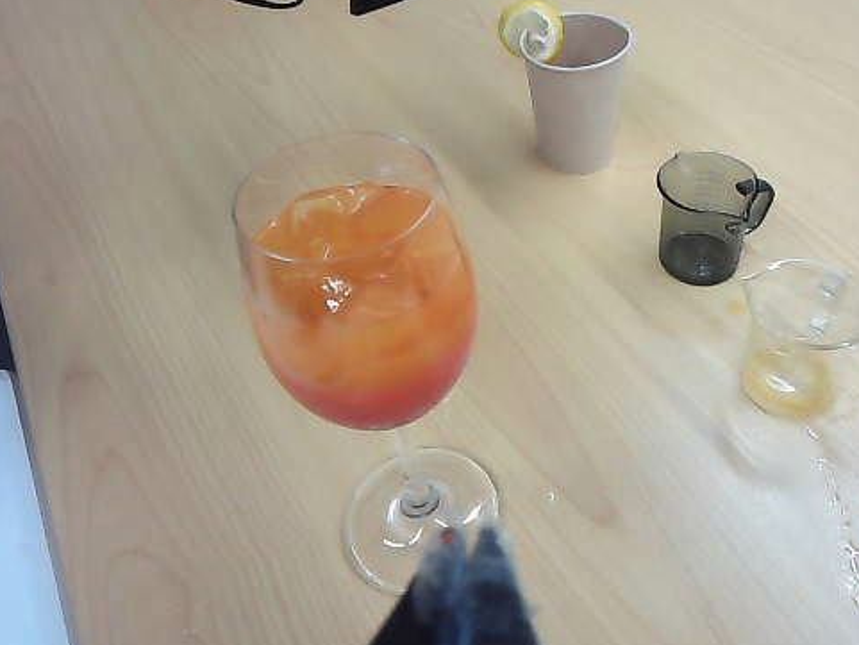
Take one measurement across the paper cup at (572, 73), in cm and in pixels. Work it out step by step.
Actual size ≈ 10.9 cm
Opposite edges: (556, 168), (583, 13)
Size in the image = √((583 - 556)² + (168 - 13)²) = 157 px
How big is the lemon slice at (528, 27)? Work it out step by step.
Actual size ≈ 4.3 cm
Opposite edges: (499, 19), (561, 36)
Size in the image = √((561 - 499)² + (36 - 19)²) = 64 px
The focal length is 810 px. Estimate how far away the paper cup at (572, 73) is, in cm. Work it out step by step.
Depth = focal length · actual size / size in the image = 810 · 10.9 / 157 = 56.2 cm
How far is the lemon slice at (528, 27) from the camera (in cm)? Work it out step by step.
Depth = focal length · actual size / size in the image = 810 · 4.3 / 64 = 54.4 cm
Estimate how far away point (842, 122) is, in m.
0.61
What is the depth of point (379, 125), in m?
0.63
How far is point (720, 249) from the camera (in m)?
0.48
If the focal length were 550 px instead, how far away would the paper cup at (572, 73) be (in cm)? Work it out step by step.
Depth = focal length · actual size / size in the image = 550 · 10.9 / 157 = 38.2 cm
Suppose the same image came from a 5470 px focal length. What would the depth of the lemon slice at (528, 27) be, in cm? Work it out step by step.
Depth = focal length · actual size / size in the image = 5470 · 4.3 / 64 = 367.5 cm
